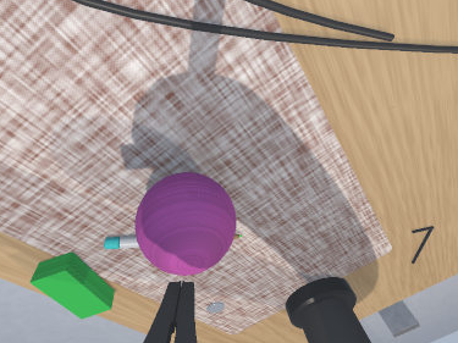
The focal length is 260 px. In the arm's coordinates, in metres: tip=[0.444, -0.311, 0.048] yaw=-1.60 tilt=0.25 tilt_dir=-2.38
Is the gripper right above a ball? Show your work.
Ball: at (185, 223)
Where the gripper would land: (179, 224)
Gap right in the picture: about 0.003 m
Gap up in the picture: about 0.000 m
Picture right, in the arm's axes = (cos(yaw), sin(yaw)) = (cos(-1.60), sin(-1.60)) = (-0.029, -1.000)
Picture up, in the arm's axes = (-sin(yaw), cos(yaw)) = (1.000, -0.029)
Move = gap right * picture right + gap up * picture up = 0.003 * (-0.029, -1.000) + 0.000 * (1.000, -0.029) = (0.000, -0.003) m
Goal = tip + move = (0.444, -0.311) + (0.000, -0.003) = (0.444, -0.314) m
Length of the move = sqrt(0.000^2 + (-0.003)^2) = 0.003 m
Lined up (within 0.02 m)? 0.003 < 0.02, so yes
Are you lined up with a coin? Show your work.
Coin: at (215, 308)
Where the gripper would land: (179, 224)
Gap right in the picture: about 0.027 m
Gap up in the picture: about -0.208 m
Picture right, in the arm's axes = (cos(yaw), sin(yaw)) = (cos(-1.60), sin(-1.60)) = (-0.029, -1.000)
Picture up, in the arm's axes = (-sin(yaw), cos(yaw)) = (1.000, -0.029)
Move = gap right * picture right + gap up * picture up = 0.027 * (-0.029, -1.000) + (-0.208) * (1.000, -0.029) = (-0.209, -0.021) m
Goal = tip + move = (0.444, -0.311) + (-0.209, -0.021) = (0.235, -0.332) m
Length of the move = sqrt((-0.209)^2 + (-0.021)^2) = 0.210 m
Lined up (within 0.02 m)? 0.210 >= 0.02, so no
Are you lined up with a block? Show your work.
Block: at (73, 285)
Where the gripper would land: (179, 224)
Gap right in the picture: about -0.092 m
Gap up in the picture: about -0.097 m
Picture right, in the arm's axes = (cos(yaw), sin(yaw)) = (cos(-1.60), sin(-1.60)) = (-0.029, -1.000)
Picture up, in the arm's axes = (-sin(yaw), cos(yaw)) = (1.000, -0.029)
Move = gap right * picture right + gap up * picture up = -0.092 * (-0.029, -1.000) + (-0.097) * (1.000, -0.029) = (-0.094, 0.095) m
Goal = tip + move = (0.444, -0.311) + (-0.094, 0.095) = (0.350, -0.216) m
Length of the move = sqrt((-0.094)^2 + 0.095^2) = 0.134 m
Lined up (within 0.02 m)? 0.134 >= 0.02, so no
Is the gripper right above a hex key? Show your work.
Hex key: at (424, 241)
Where the gripper would land: (179, 224)
Gap right in the picture: about 0.285 m
Gap up in the picture: about -0.144 m
Picture right, in the arm's axes = (cos(yaw), sin(yaw)) = (cos(-1.60), sin(-1.60)) = (-0.029, -1.000)
Picture up, in the arm's axes = (-sin(yaw), cos(yaw)) = (1.000, -0.029)
Move = gap right * picture right + gap up * picture up = 0.285 * (-0.029, -1.000) + (-0.144) * (1.000, -0.029) = (-0.152, -0.281) m
Goal = tip + move = (0.444, -0.311) + (-0.152, -0.281) = (0.292, -0.592) m
Length of the move = sqrt((-0.152)^2 + (-0.281)^2) = 0.319 m
Lined up (within 0.02 m)? 0.319 >= 0.02, so no
